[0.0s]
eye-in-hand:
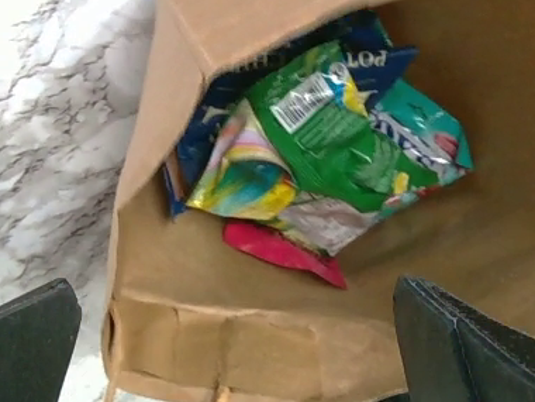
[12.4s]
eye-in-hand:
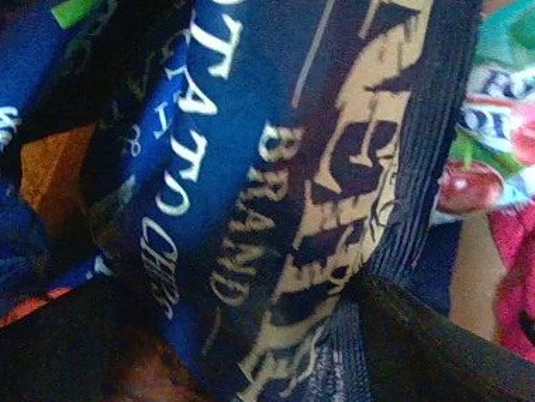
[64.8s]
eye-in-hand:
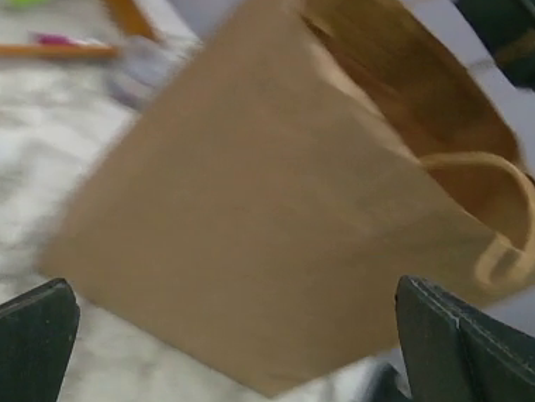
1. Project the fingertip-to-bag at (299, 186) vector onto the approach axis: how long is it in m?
~0.131 m.
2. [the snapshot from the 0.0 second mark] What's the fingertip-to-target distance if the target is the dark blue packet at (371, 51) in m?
~0.195 m.
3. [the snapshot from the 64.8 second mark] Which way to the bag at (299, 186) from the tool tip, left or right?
Right.
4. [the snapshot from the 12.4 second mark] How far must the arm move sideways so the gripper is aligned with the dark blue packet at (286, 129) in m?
0.011 m right.
